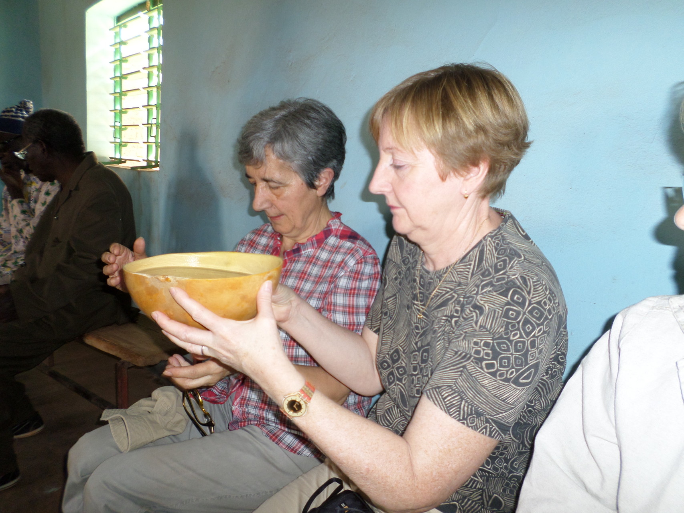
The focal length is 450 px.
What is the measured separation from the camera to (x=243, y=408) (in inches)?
50.8

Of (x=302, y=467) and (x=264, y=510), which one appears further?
(x=302, y=467)

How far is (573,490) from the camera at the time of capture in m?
0.72

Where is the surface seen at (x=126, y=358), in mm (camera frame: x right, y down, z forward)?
(-897, 425, 1878)

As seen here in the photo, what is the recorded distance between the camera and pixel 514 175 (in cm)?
117

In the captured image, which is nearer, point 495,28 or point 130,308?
point 495,28

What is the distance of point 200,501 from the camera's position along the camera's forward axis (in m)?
1.14

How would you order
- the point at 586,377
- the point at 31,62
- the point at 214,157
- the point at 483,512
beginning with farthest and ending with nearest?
the point at 31,62, the point at 214,157, the point at 483,512, the point at 586,377

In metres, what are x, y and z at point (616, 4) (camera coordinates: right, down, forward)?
(0.58, -0.54, 0.96)

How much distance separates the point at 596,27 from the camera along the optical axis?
39.0 inches

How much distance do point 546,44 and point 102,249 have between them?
1968 millimetres

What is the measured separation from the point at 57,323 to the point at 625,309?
222cm

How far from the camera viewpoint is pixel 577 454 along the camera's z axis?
723 mm

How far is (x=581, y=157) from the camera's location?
105 cm

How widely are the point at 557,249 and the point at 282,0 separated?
1.45 m

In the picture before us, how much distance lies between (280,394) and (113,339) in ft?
5.39

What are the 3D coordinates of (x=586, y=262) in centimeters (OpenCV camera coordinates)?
(58, 1, 107)

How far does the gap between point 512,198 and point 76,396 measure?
2.67 metres

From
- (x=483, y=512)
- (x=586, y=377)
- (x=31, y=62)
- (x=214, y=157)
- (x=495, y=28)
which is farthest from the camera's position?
(x=31, y=62)

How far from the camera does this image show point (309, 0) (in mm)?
1693

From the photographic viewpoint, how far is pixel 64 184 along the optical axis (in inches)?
100

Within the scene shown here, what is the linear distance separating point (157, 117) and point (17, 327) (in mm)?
1496

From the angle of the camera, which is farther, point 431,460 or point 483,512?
point 483,512
